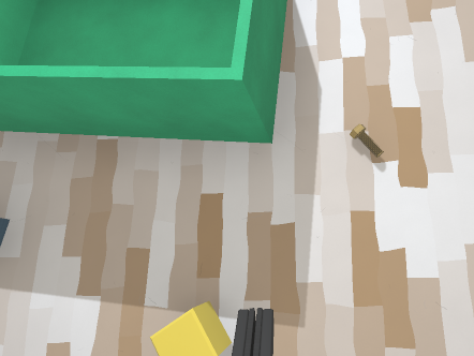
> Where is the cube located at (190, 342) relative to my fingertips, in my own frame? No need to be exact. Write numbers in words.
Four centimetres to the left; four centimetres down; one centimetre forward
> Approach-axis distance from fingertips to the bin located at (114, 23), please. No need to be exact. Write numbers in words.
Nineteen centimetres
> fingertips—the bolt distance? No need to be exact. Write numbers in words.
Twelve centimetres
